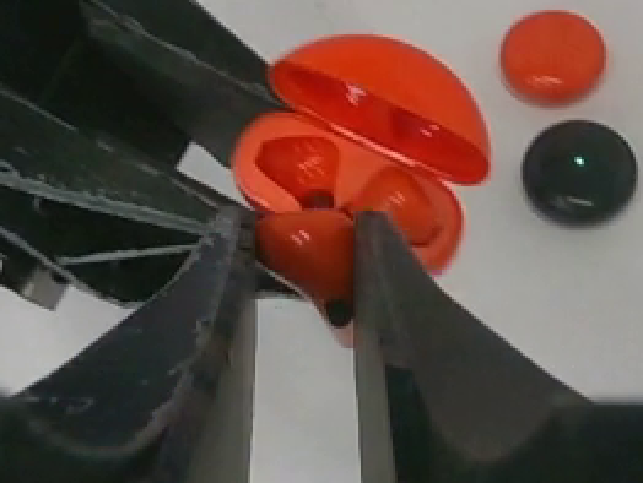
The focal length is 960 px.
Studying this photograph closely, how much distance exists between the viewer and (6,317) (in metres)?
0.451

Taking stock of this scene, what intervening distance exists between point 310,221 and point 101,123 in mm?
102

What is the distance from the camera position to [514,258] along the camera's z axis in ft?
1.367

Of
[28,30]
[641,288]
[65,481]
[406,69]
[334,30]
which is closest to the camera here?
[65,481]

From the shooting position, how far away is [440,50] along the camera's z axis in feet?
1.544

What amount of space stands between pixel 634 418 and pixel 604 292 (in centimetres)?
38.2

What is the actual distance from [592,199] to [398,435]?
34.6cm

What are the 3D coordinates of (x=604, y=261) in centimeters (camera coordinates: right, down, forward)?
(12.0, 0.8, 40.9)

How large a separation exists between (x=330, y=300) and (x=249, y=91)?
70 millimetres

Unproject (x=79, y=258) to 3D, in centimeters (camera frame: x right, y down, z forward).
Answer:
(-5.8, 0.4, 23.1)

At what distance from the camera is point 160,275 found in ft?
0.785

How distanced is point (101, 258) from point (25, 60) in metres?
0.050

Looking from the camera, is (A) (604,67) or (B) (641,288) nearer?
(B) (641,288)

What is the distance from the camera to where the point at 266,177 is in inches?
7.44

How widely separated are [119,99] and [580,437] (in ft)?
0.699

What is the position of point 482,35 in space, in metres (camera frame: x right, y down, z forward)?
(0.081, -0.103, 0.470)

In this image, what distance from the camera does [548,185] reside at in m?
0.410

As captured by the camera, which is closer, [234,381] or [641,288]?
[234,381]

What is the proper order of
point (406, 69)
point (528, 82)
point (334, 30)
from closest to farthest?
point (406, 69)
point (528, 82)
point (334, 30)

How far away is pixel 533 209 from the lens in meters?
0.424

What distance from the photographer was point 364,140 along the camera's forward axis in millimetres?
190

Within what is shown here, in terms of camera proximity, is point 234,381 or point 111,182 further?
point 111,182

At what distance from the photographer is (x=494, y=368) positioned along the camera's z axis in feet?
0.290
